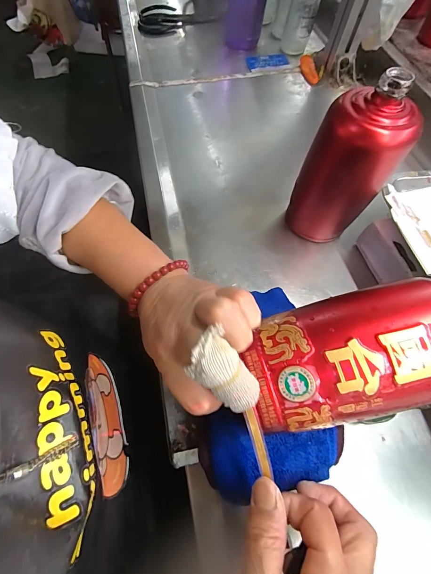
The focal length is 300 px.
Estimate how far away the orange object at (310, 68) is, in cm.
61.2
